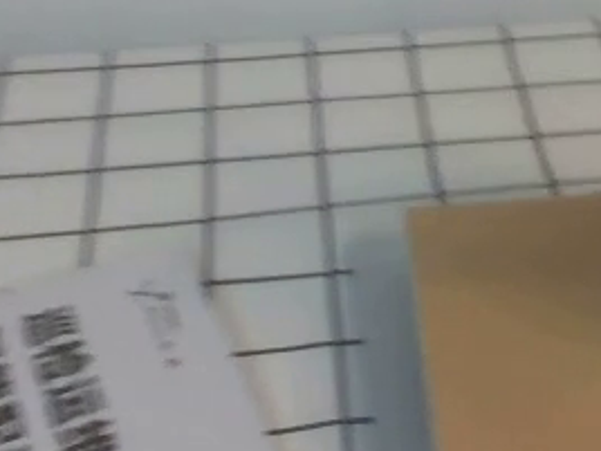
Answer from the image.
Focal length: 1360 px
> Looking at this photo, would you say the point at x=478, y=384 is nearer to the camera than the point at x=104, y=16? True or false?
true
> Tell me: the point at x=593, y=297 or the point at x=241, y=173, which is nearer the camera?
the point at x=593, y=297
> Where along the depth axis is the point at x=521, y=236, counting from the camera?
53.8 cm
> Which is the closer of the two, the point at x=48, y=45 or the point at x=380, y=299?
the point at x=380, y=299
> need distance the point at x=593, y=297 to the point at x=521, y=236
4.6 cm
